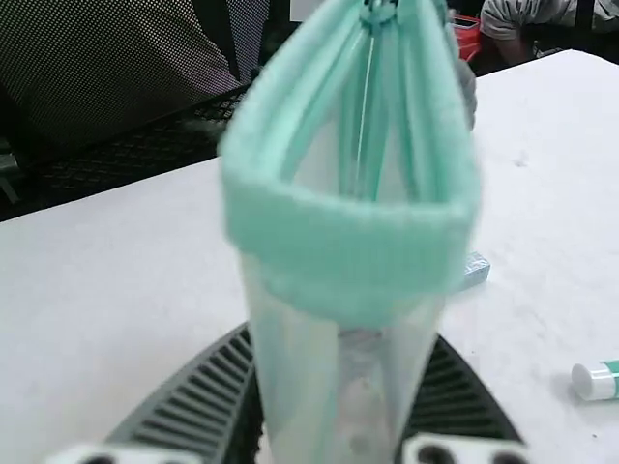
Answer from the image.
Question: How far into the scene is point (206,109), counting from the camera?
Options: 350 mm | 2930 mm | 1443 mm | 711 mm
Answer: 711 mm

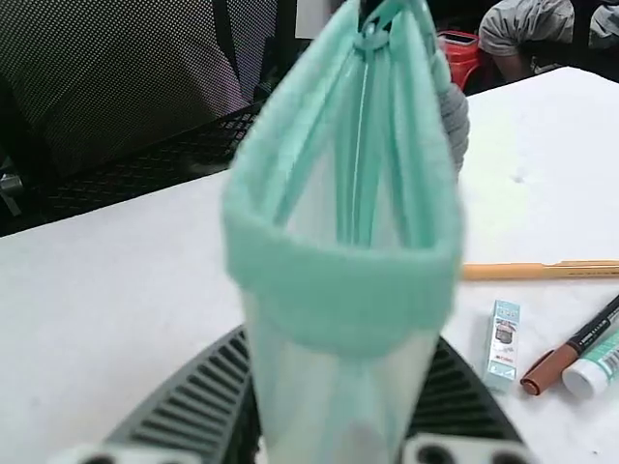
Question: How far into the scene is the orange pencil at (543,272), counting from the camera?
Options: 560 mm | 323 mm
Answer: 323 mm

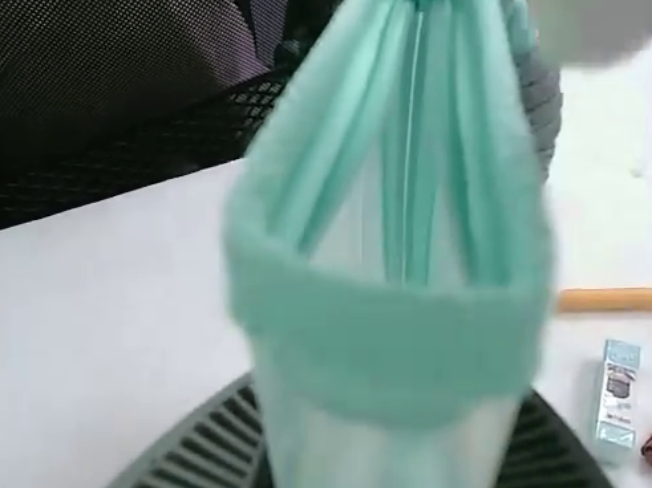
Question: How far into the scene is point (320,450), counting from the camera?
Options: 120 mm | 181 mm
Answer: 120 mm

